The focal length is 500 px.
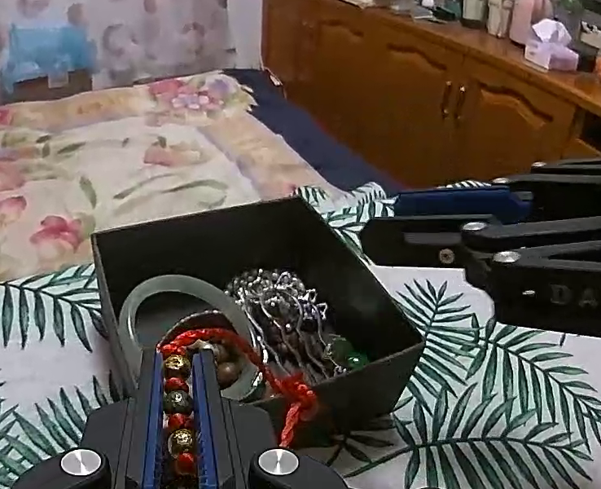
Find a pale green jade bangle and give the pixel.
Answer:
[153,288]

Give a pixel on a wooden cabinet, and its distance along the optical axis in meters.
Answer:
[423, 77], 1.505 meters

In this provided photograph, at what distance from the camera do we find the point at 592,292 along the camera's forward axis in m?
0.112

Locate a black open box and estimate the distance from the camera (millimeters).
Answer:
(309,232), 299 millimeters

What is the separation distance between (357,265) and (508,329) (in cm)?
13.6

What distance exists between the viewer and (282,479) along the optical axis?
0.075 m

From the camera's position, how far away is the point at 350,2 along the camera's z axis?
1686mm

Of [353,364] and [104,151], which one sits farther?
[104,151]

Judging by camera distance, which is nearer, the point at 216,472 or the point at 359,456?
the point at 216,472

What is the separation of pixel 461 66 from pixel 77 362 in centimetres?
141.1

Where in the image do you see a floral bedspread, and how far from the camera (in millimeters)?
(16, 175), 926 millimeters

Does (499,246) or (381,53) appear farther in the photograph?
(381,53)

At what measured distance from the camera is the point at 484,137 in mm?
1372

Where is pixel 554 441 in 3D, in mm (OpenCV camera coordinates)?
(155, 111, 251)

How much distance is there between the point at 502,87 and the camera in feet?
4.181

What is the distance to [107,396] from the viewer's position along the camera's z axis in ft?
0.771

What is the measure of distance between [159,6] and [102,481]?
2114mm

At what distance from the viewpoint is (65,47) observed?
1689mm

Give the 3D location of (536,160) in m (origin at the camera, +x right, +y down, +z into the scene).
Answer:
(0.650, -0.217, 1.240)

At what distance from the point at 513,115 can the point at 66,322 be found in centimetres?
129.5

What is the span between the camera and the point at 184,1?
6.178ft
